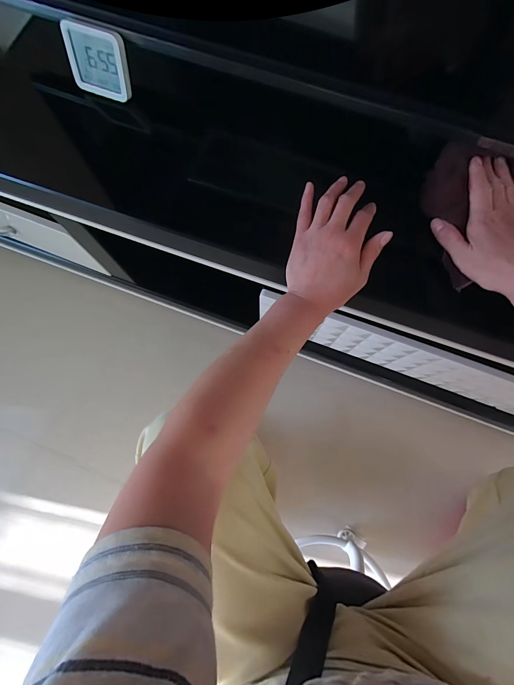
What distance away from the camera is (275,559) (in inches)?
14.30

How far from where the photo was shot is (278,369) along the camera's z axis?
317 millimetres

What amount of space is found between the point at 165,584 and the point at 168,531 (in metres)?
0.027

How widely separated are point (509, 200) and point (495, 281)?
10.0 cm

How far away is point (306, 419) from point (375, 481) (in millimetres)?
228

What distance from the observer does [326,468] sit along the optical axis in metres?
0.858

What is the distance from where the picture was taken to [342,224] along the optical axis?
34.8cm

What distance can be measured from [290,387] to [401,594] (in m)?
0.509

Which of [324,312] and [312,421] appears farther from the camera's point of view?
[312,421]

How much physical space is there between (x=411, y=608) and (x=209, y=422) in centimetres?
40.0

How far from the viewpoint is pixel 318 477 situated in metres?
0.854

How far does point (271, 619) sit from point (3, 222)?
2.886 ft

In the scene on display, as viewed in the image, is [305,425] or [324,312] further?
[305,425]

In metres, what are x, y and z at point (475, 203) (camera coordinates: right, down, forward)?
(0.241, -0.153, 0.353)

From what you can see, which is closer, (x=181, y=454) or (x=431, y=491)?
(x=181, y=454)

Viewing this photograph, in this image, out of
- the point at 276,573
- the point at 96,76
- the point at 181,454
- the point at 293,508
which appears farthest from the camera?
the point at 293,508

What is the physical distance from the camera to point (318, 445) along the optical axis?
870mm

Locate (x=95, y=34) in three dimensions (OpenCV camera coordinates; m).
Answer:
(-0.198, -0.378, 0.393)

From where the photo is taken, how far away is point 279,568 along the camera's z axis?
0.367 m

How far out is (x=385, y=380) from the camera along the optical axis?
0.771m

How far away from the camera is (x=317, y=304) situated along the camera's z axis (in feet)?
1.142

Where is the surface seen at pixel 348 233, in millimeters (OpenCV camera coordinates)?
(98, -116, 342)

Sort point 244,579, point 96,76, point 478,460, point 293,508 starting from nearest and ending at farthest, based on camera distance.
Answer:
1. point 244,579
2. point 96,76
3. point 478,460
4. point 293,508
